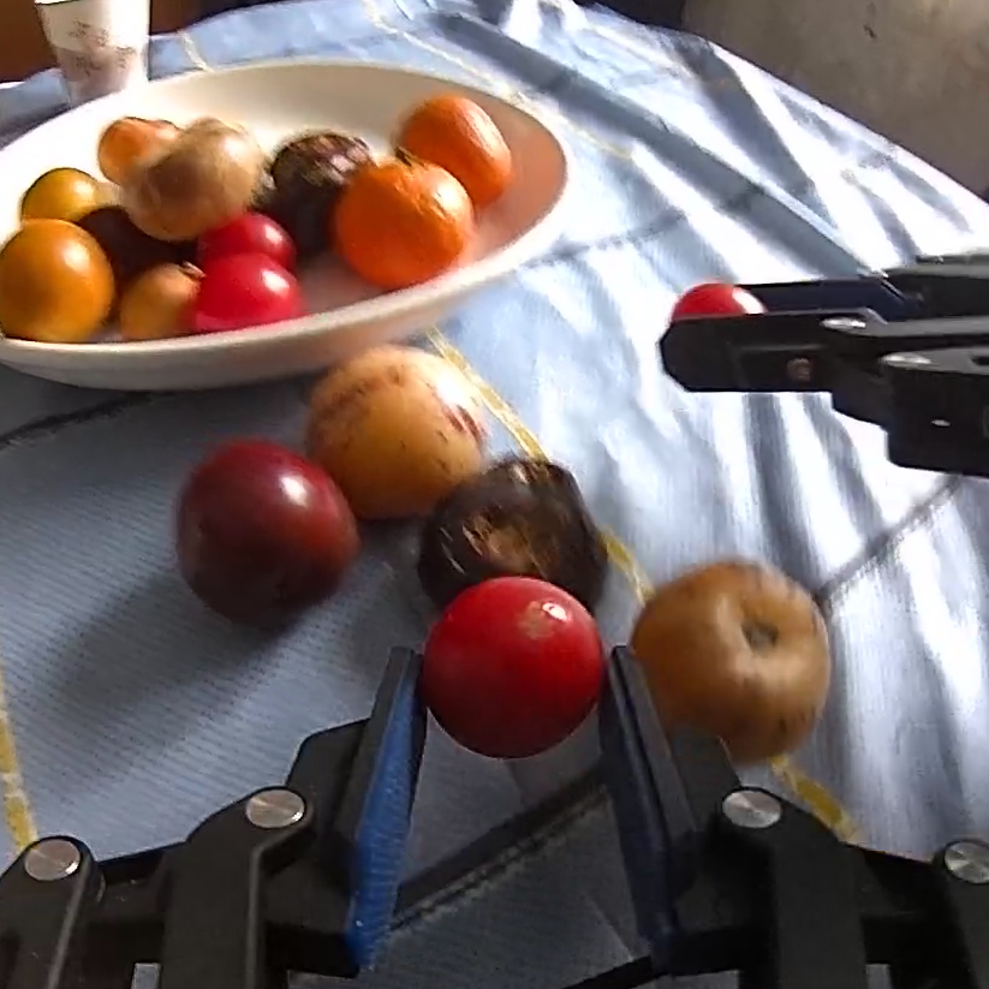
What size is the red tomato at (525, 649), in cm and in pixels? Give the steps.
Physical size ≈ 2.9 cm
Edges: (458, 742), (567, 592)
Size in pixels = √((567 - 458)² + (742 - 592)²) = 185 px
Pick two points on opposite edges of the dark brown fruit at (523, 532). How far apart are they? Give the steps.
Physical size ≈ 4.0 cm
Edges: (423, 530), (599, 535)
Size in pixels = √((599 - 423)² + (535 - 530)²) = 176 px
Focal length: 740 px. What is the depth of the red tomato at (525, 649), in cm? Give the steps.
Distance from the camera = focal length · physical size / size in pixels = 740 · 2.9 / 185 = 11.6 cm
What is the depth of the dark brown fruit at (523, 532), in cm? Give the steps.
Distance from the camera = focal length · physical size / size in pixels = 740 · 4.0 / 176 = 16.8 cm
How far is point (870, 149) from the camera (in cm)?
38.6
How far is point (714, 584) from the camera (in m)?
0.15
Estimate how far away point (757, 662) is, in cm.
13.9
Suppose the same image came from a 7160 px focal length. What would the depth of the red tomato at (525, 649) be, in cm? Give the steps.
Distance from the camera = focal length · physical size / size in pixels = 7160 · 2.9 / 185 = 112.2 cm
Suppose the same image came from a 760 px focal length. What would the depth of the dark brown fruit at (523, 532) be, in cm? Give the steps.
Distance from the camera = focal length · physical size / size in pixels = 760 · 4.0 / 176 = 17.3 cm
